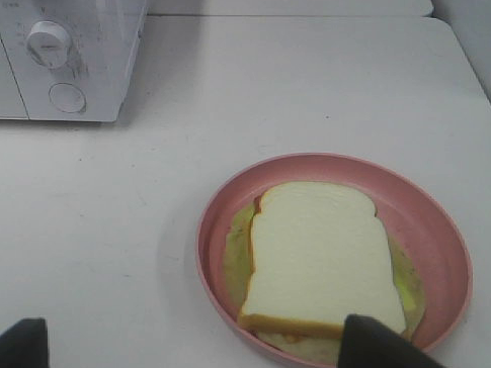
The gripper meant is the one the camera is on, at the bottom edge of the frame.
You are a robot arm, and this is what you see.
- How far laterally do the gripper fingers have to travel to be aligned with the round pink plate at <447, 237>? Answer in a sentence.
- My estimate is 20.7 cm right.
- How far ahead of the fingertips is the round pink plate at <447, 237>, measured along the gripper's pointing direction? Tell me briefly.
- 26.7 cm or so.
